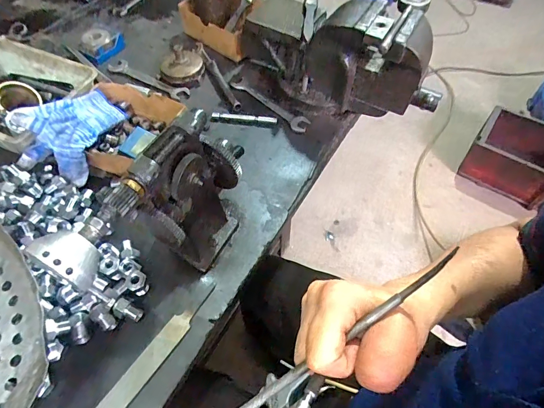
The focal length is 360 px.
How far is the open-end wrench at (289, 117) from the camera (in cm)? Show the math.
Edges: (232, 81), (306, 128)
True size across the line of sight ≈ 15.2 cm
Apparent size = sqrt((306 - 232)^2 + (128 - 81)^2) = 88 px
Depth = focal length * true size / apparent size = 360 * 15.2 / 88 = 62.2 cm
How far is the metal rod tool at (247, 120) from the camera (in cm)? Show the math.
Edges: (210, 117), (277, 123)
True size across the line of sight ≈ 11.0 cm
Apparent size = sqrt((277 - 210)^2 + (123 - 117)^2) = 67 px
Depth = focal length * true size / apparent size = 360 * 11.0 / 67 = 59.1 cm
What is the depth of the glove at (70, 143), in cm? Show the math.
Edges: (4, 118), (127, 118)
True size across the line of sight ≈ 17.5 cm
Apparent size = 127 - 4 = 123 px
Depth = focal length * true size / apparent size = 360 * 17.5 / 123 = 51.2 cm
